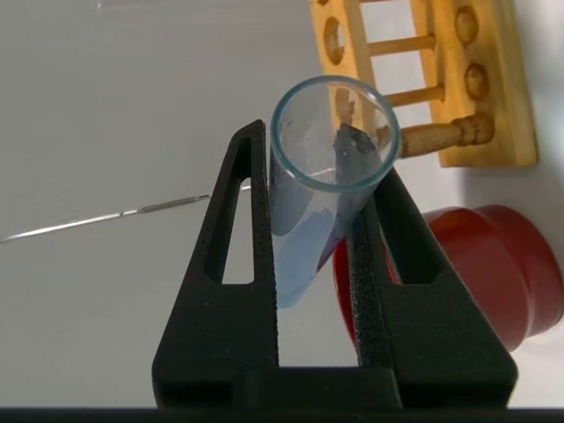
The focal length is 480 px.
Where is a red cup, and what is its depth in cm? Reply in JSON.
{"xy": [496, 249], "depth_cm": 22.9}
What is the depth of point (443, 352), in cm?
7.0
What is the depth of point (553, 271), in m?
0.230
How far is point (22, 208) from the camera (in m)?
0.388
